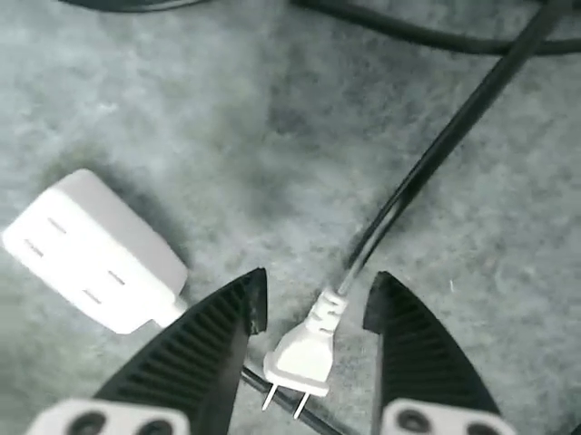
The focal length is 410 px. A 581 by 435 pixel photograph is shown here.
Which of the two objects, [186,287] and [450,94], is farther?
[186,287]

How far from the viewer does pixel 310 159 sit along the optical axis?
5.24 inches

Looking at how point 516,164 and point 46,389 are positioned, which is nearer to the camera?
point 516,164

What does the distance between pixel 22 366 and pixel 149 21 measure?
0.169m

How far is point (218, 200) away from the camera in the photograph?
0.144 m

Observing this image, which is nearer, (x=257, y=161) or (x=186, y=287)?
(x=257, y=161)

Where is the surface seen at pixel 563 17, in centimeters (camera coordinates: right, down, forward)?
(7.3, -5.1, 10.7)

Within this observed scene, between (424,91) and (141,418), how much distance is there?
4.23 inches

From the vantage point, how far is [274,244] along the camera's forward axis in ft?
0.487

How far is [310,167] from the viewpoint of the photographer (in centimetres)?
13.4

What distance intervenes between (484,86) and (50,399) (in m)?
0.227

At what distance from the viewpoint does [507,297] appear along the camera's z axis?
146 millimetres

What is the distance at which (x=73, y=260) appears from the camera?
0.450 feet

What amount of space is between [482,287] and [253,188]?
8.7 centimetres

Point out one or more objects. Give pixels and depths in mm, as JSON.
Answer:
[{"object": "white two-prong plug", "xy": [305, 349], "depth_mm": 159}, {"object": "white outlet socket", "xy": [92, 248], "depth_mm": 135}]

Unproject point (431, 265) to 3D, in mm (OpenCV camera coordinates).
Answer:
(51, 18, 144)

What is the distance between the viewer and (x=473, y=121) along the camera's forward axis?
0.120 m

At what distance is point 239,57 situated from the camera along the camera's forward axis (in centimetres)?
12.2
